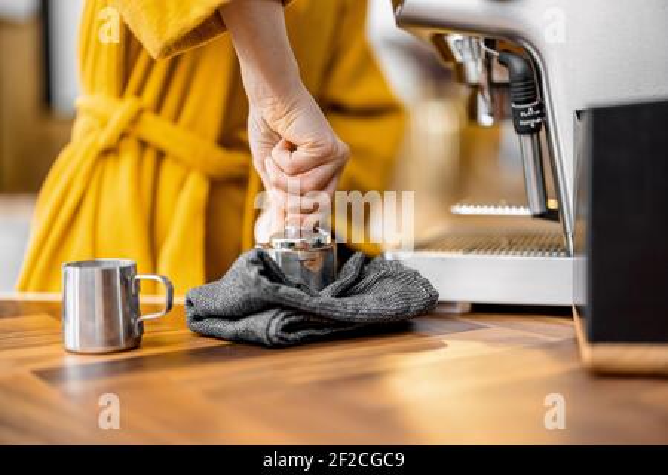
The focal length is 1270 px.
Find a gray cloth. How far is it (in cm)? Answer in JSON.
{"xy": [302, 306], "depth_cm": 118.4}
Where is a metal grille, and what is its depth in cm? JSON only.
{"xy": [501, 244], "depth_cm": 148.0}
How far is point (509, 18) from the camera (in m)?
1.293
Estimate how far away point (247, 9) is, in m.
1.219
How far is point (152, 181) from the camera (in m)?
1.505
